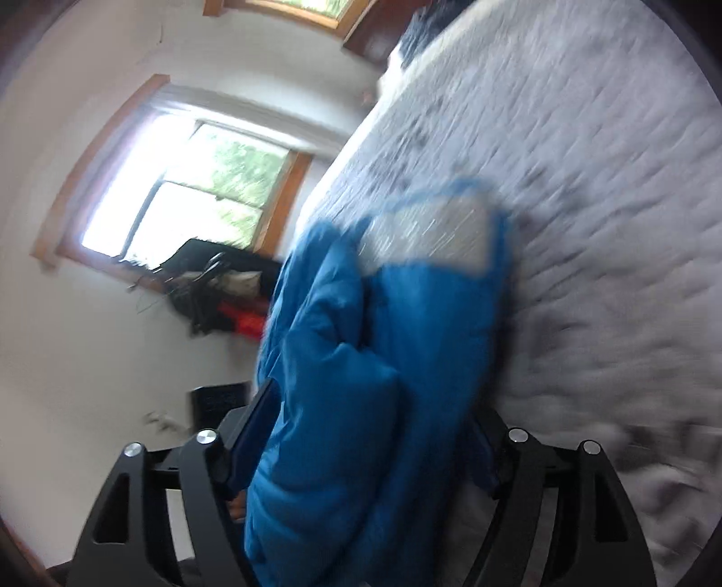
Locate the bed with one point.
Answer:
(587, 181)

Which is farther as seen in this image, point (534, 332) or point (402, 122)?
point (402, 122)

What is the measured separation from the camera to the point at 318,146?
6.404 ft

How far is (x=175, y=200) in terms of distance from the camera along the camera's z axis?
5.345ft

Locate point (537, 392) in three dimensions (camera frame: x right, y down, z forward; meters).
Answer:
(0.083, 0.040, 0.106)

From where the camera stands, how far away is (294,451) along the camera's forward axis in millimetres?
103

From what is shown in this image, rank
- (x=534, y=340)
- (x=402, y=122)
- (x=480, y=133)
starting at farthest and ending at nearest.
(x=402, y=122) > (x=480, y=133) > (x=534, y=340)

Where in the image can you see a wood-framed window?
(190, 190)

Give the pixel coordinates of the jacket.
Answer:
[406,316]

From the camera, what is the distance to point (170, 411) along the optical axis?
1.287 metres

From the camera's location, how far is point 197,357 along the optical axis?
1461 mm

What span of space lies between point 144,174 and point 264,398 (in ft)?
7.986

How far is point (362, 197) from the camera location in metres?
0.416

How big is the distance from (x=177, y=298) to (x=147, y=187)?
3.459 feet

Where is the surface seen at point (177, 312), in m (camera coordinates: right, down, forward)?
(-1.119, 0.029, 1.426)

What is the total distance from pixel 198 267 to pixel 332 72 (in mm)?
2530

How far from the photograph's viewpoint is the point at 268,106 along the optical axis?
70.03 inches

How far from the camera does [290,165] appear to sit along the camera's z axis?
199.3cm

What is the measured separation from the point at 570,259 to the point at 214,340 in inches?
69.43

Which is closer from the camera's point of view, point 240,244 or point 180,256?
point 180,256
